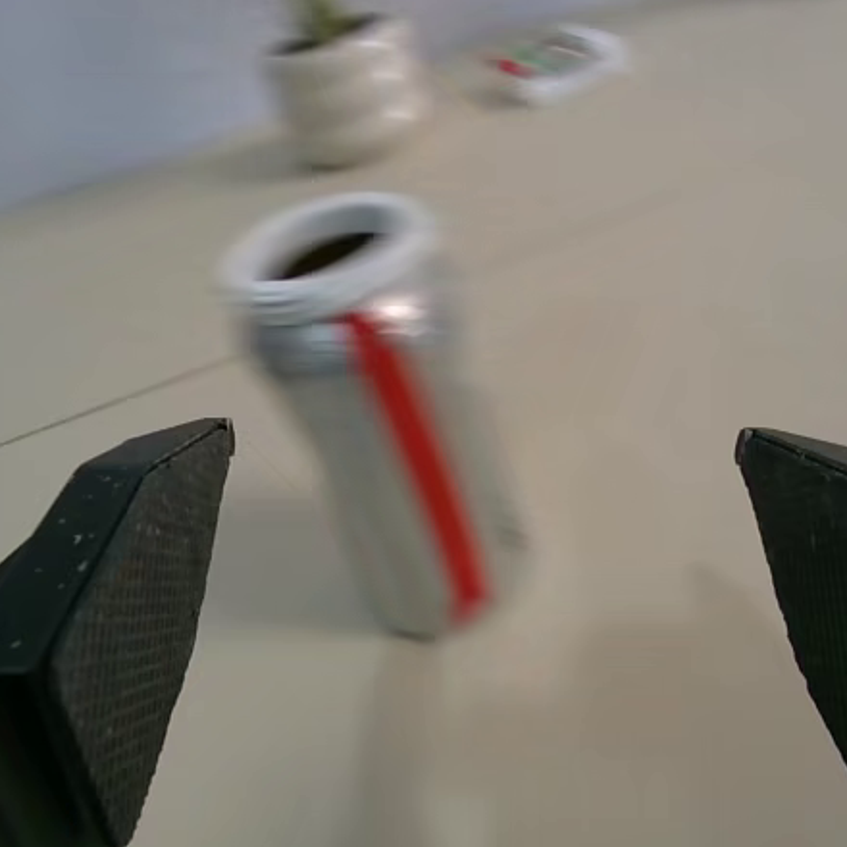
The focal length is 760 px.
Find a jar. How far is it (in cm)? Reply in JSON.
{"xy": [368, 412], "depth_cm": 15.4}
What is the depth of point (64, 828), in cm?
6.4
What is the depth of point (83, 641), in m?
0.06
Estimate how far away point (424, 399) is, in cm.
15.7
